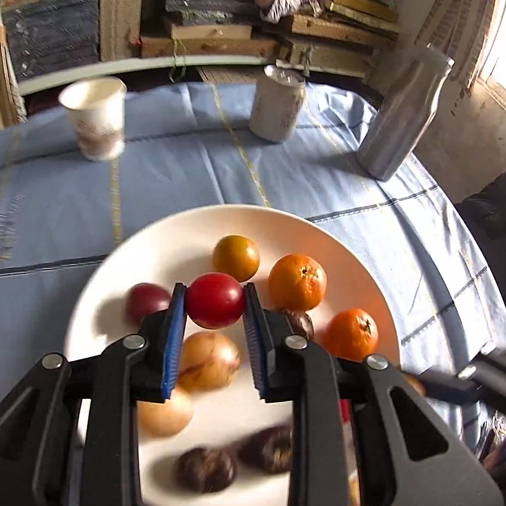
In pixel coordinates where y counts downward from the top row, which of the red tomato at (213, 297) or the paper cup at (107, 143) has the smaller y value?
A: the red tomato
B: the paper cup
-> B
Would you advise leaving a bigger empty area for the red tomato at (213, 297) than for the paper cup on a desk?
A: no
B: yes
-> A
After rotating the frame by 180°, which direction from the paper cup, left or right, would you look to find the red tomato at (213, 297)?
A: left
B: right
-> A
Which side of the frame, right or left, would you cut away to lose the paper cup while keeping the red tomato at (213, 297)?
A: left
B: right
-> A
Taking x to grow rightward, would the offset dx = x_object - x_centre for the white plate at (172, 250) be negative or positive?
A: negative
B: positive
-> A
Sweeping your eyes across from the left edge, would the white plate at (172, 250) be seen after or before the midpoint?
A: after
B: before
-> B
